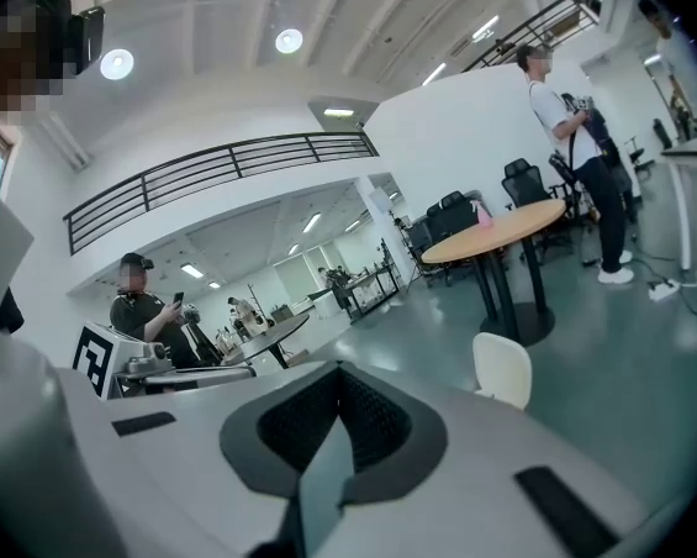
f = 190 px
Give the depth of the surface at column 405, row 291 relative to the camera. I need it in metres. 3.255
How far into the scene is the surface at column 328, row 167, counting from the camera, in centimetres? 309.1
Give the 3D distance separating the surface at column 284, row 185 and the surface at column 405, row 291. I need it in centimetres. 271.2
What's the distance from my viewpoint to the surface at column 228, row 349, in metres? 1.171
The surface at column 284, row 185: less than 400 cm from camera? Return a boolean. true
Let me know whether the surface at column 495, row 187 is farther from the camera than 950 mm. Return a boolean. true
